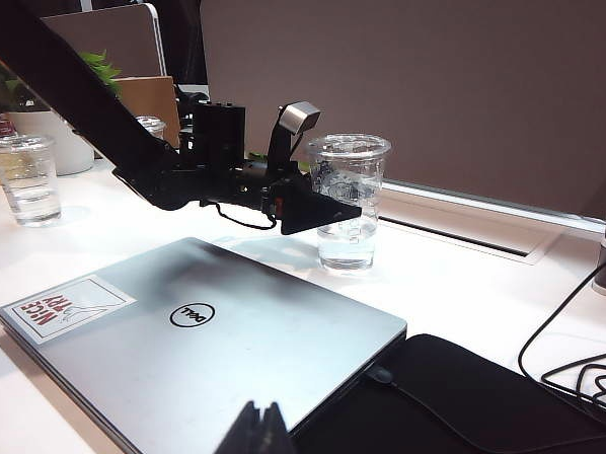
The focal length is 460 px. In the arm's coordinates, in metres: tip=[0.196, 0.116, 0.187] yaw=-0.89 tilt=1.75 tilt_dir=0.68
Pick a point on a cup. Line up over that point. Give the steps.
Cup: at (351, 177)
Where the gripper would land: below the picture
Gap right in the picture ~ 0.049 m
Gap up in the picture ~ 0.396 m
Picture right, in the arm's axes = (cos(yaw), sin(yaw)) = (cos(-0.89), sin(-0.89)) = (0.629, -0.777)
Picture up, in the arm's axes = (-sin(yaw), cos(yaw)) = (0.777, 0.629)
Move = gap right * picture right + gap up * picture up = 0.049 * (0.629, -0.777) + 0.396 * (0.777, 0.629) = (0.339, 0.211) m
Target = tip + move = (0.196, 0.116) + (0.339, 0.211) = (0.535, 0.327) m
Length of the move = sqrt(0.339**2 + 0.211**2) = 0.399 m
Lined up to begin with (within 0.02 m)? 0.399 >= 0.02, so no
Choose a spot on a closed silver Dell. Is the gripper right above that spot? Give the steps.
Closed silver Dell: at (195, 335)
Where the gripper would land: below the picture
Gap right in the picture ~ -0.090 m
Gap up in the picture ~ 0.261 m
Picture right, in the arm's axes = (cos(yaw), sin(yaw)) = (cos(-0.89), sin(-0.89)) = (0.629, -0.777)
Picture up, in the arm's axes = (-sin(yaw), cos(yaw)) = (0.777, 0.629)
Move = gap right * picture right + gap up * picture up = -0.090 * (0.629, -0.777) + 0.261 * (0.777, 0.629) = (0.146, 0.234) m
Target = tip + move = (0.196, 0.116) + (0.146, 0.234) = (0.342, 0.350) m
Length of the move = sqrt(0.146**2 + 0.234**2) = 0.276 m
Lined up (within 0.02 m)? 0.276 >= 0.02, so no
